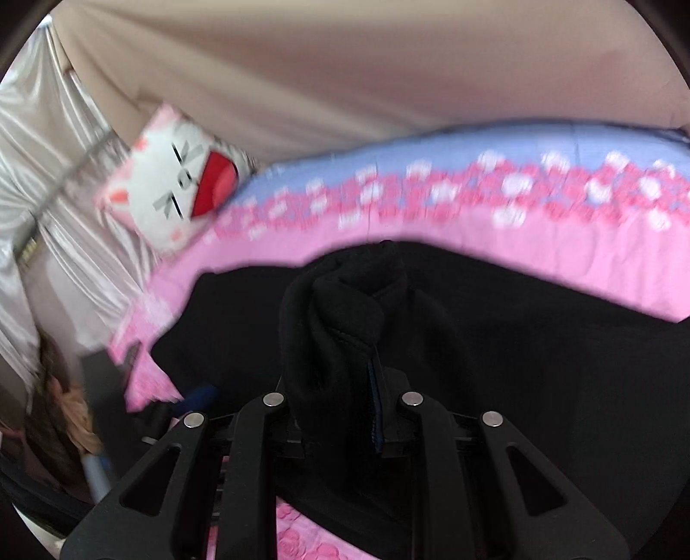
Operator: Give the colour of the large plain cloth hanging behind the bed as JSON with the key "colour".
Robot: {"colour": "beige"}
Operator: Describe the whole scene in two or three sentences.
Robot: A gripper is at a dark garment lying on a bed with a pink and blue floral cover. A pillow with a cartoon face sits at the far left corner of the bed. Plain cloth hangs behind the bed, and shiny silvery fabric hangs on the left.
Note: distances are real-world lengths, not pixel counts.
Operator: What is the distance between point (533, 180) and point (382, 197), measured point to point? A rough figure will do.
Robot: approximately 19 centimetres
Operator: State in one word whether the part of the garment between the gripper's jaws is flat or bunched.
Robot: Bunched
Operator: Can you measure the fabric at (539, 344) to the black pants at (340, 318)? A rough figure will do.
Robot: approximately 13 centimetres
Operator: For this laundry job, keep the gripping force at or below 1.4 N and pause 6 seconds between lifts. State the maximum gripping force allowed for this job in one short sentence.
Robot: The maximum gripping force allowed is 1.4 N.
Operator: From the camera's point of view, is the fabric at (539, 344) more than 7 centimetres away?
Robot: yes
